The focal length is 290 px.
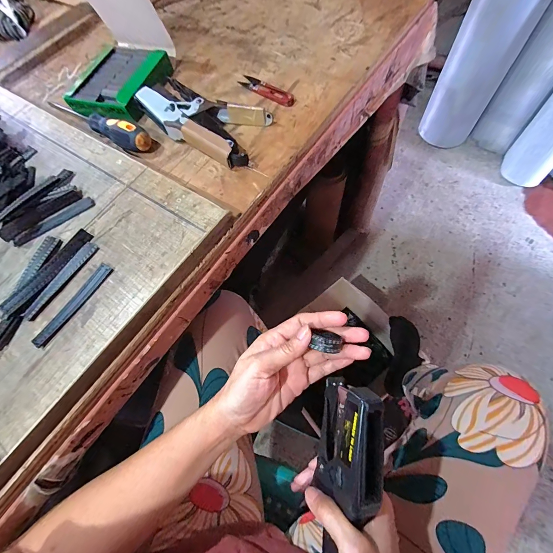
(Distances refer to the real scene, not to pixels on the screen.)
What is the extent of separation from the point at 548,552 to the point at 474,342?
1.796ft

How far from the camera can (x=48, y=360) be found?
26.4 centimetres

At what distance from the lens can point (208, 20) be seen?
52.7 cm

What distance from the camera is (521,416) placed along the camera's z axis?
311 millimetres

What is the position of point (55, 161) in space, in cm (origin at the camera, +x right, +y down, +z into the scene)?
(-28.7, -14.9, 38.0)

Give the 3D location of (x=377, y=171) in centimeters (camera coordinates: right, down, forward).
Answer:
(29.2, -30.5, 85.0)

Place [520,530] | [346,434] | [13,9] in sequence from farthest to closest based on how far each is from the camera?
[520,530] > [13,9] > [346,434]

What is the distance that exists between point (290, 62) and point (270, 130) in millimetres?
151

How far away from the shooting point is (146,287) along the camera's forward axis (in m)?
0.283

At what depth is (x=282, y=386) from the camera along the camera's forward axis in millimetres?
287

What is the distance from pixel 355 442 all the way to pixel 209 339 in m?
0.235

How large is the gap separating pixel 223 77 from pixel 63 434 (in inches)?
19.57

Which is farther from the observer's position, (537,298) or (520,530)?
(537,298)

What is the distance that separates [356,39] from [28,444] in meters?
0.644

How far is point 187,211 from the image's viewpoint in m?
0.318

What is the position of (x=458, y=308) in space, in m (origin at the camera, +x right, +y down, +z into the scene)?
(0.653, 0.113, 1.051)

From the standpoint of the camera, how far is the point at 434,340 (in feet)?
3.291

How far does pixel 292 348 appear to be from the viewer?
0.266 m

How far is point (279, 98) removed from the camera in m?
0.415

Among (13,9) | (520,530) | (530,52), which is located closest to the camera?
(13,9)

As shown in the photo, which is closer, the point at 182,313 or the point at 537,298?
the point at 182,313

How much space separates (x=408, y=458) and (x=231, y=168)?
0.415 metres
